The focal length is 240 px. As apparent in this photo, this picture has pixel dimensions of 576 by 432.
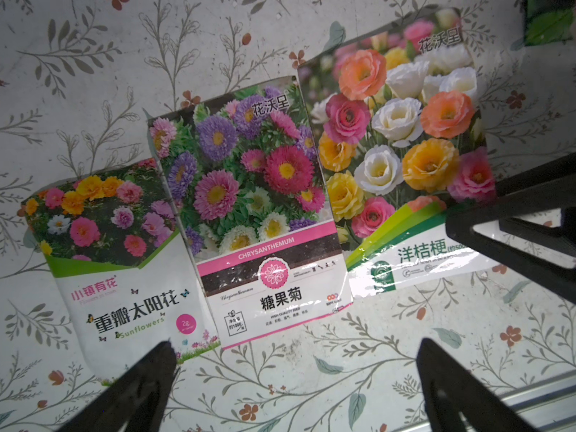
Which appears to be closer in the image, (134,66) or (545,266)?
(545,266)

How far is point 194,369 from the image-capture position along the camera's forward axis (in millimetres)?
201

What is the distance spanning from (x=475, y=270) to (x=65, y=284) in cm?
32.4

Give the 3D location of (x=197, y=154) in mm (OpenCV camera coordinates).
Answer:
(-67, -43, 180)

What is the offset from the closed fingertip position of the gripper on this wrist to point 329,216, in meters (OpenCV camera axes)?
(0.031, -0.050, 0.092)

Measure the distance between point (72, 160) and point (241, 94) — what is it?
0.431 ft

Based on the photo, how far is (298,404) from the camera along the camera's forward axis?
0.209 m

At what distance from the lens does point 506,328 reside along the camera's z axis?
0.689 feet

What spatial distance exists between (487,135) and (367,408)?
0.236 metres

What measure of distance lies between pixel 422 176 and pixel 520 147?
89 millimetres

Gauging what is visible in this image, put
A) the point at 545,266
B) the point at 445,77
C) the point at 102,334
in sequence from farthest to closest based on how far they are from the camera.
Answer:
the point at 102,334 → the point at 445,77 → the point at 545,266

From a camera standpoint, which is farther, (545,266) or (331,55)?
(331,55)

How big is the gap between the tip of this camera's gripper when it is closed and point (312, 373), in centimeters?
13.6

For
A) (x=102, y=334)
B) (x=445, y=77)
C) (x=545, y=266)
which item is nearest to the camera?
(x=545, y=266)

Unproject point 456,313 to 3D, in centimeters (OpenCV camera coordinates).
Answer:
(14.5, 7.8, 20.6)

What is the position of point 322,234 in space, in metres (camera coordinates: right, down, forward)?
(0.027, 0.013, 0.189)

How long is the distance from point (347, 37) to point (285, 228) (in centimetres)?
13.9

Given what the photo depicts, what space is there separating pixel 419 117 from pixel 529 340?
21.3 centimetres

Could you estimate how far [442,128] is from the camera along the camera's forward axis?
16.7 cm

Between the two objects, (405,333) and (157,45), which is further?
(405,333)

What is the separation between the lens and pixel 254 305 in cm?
19.6

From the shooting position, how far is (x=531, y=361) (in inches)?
8.46

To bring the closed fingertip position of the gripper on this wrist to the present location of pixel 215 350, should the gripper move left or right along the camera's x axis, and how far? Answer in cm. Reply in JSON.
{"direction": "left", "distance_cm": 6.1}

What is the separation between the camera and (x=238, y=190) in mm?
186

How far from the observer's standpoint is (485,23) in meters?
0.178

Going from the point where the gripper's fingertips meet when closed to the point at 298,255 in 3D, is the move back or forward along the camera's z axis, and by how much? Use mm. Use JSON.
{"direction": "forward", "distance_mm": 97}

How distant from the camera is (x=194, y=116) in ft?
0.582
